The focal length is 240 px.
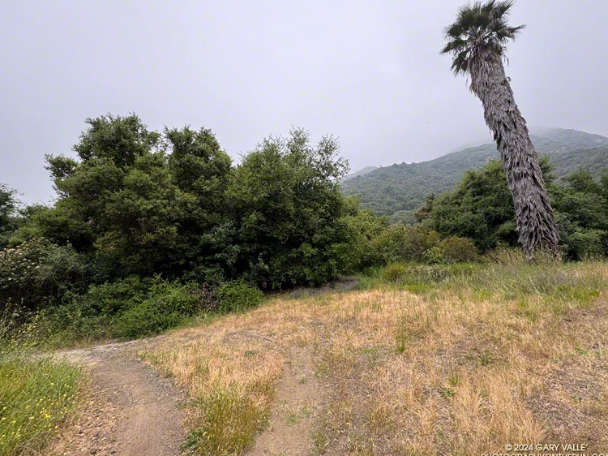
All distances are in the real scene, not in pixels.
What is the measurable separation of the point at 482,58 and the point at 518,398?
12.8 m

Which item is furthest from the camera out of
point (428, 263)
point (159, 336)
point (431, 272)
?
point (428, 263)

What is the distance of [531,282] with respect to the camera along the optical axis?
5.75 m

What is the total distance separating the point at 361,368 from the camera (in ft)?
11.6

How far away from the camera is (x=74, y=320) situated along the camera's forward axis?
7102mm

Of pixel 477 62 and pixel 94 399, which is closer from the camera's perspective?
pixel 94 399

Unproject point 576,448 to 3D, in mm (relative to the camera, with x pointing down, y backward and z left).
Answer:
(1756, -1855, -2174)

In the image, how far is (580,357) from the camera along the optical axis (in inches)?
116

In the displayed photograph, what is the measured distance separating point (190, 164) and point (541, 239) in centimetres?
1403

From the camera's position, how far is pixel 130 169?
9.07 metres

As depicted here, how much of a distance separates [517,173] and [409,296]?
683 centimetres

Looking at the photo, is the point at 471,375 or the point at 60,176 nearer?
the point at 471,375

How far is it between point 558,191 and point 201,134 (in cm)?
2045

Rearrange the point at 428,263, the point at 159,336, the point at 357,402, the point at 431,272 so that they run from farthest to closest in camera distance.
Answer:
the point at 428,263 > the point at 431,272 > the point at 159,336 > the point at 357,402

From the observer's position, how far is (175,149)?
34.9 feet

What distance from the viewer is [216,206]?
404 inches

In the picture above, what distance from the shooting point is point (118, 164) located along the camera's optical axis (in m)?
10.1

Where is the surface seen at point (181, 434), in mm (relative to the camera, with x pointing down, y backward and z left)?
(2140, -2452, 1275)

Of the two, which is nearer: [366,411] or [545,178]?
[366,411]

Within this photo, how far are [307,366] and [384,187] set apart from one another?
63.5 m

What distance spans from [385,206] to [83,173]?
4469cm

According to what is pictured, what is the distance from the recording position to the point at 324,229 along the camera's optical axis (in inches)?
427

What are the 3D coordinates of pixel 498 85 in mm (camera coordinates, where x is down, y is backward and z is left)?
(-5821, -9548, -7972)
